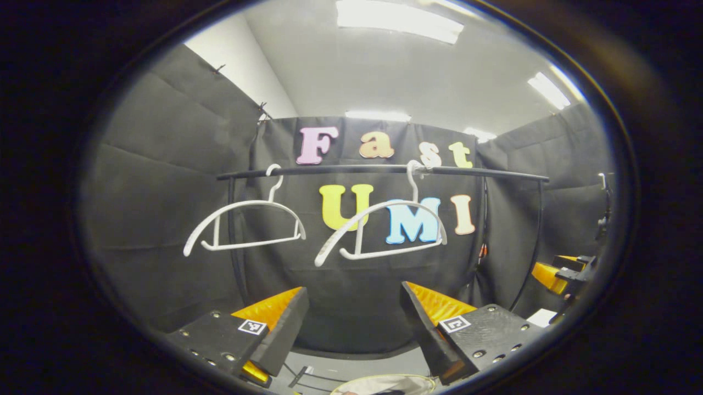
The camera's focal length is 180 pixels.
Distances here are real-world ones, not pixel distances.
What's the spatial distance between point (389, 291) and point (369, 282)?

Somewhere around 13.6 centimetres.

How far does the camera sit from point (339, 308)?

Depth: 76.8 centimetres.

Camera distance of point (462, 218)?

Maybe 82.3 centimetres.

What's the distance to point (369, 282) from the camera position?

The camera is 77.7 centimetres from point (369, 282).

Which one's further back, point (428, 119) or point (428, 262)?

It's point (428, 119).

